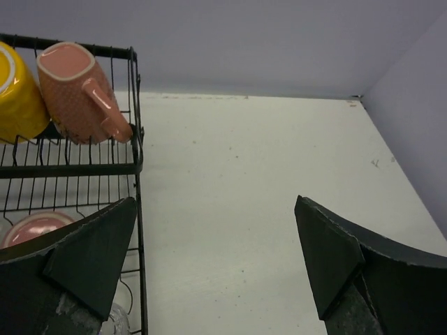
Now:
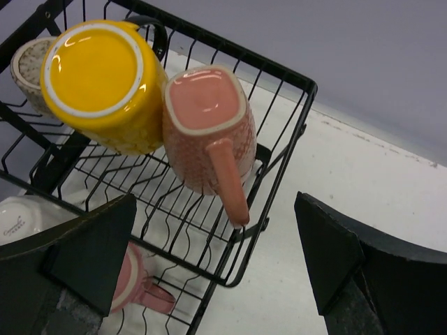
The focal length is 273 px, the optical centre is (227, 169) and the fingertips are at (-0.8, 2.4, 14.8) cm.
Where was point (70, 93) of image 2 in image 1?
out of view
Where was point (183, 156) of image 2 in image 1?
[69, 102]
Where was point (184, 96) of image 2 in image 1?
[52, 61]
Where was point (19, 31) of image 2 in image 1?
out of view
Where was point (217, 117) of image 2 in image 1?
[80, 67]
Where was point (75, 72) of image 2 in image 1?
out of view
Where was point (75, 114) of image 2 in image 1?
out of view
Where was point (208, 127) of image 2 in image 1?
[77, 73]
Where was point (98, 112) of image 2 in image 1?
out of view
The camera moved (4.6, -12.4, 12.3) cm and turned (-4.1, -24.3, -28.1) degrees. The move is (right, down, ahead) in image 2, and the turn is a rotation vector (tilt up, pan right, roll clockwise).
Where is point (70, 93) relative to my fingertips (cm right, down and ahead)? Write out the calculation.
Match in image 1: out of view, so can't triangulate
Estimated depth ≈ 18.6 cm
Right of the camera = (x - centre x) · depth / focal length = (70 - 227) · 18.6 / 273 = -10.7 cm
Down from the camera = (y - centre y) · depth / focal length = (93 - 169) · 18.6 / 273 = -5.2 cm
Offset = (right, down, depth) - fingertips = (-10.7, -5.2, 18.6) - (-0.8, 2.4, 14.8) = (-9.9, -7.6, 3.8) cm
Between the fingers? no
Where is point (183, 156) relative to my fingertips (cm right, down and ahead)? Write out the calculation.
Match in image 1: (69, 102)
Lens distortion: small
Corrected for the turn = (69, 102) rotated by (4.1, 24.3, 28.1) degrees = (242, 55)
Shift in y = 55 - 156 = -101 px
Pixels from centre = 55 - 169 = -114 px
Depth = (focal length · move down - pixels from centre · move ahead) / shift = (273 · (-12.4) - (-114) · 12.3) / (-101) = (-3385.2 - (-1402.2)) / (-101) = -1983 / (-101) = 19.6 cm
Right of the camera = (x - centre x) · depth / focal length = (183 - 227) · 19.6 / 273 = -3.2 cm
Down from the camera = (y - centre y) · depth / focal length = (156 - 169) · 19.6 / 273 = -0.9 cm
Offset = (right, down, depth) - fingertips = (-3.2, -0.9, 19.6) - (-0.8, 2.4, 14.8) = (-2.4, -3.3, 4.8) cm
Between the fingers? no
